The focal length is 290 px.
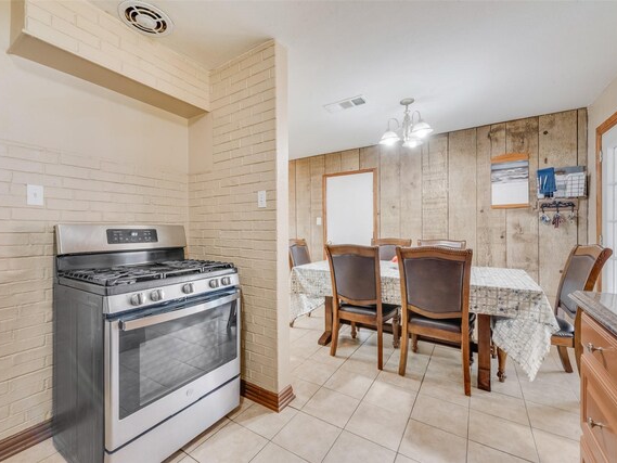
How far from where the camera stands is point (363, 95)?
266 cm

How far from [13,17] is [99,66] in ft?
1.20

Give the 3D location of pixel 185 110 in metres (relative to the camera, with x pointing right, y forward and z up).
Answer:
(-0.91, 2.09, 0.89)

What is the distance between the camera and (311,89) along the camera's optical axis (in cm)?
253

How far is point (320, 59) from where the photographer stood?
2064mm

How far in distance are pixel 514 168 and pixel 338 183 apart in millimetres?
2283

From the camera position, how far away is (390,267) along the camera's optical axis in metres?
2.81

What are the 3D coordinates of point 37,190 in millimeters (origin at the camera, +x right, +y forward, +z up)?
(-1427, 1462, 217)

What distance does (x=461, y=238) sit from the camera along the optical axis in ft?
12.1

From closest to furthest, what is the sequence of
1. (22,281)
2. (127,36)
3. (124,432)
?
1. (124,432)
2. (22,281)
3. (127,36)

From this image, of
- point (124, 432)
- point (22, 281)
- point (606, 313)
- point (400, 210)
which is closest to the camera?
point (606, 313)

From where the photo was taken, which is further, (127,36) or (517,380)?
(517,380)

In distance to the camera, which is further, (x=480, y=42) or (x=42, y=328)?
(x=480, y=42)

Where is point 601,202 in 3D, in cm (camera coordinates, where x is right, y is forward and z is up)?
(274, 279, 28)

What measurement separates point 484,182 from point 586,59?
155cm

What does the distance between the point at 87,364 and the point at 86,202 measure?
0.93m

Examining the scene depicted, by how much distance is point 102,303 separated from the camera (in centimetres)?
115

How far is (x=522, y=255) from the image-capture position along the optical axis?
3.38 meters

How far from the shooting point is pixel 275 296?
179 cm

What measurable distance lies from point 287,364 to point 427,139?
337cm

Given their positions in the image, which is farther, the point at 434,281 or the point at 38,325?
the point at 434,281

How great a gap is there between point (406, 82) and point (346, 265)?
5.25 feet

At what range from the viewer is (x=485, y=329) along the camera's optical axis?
2.04 metres
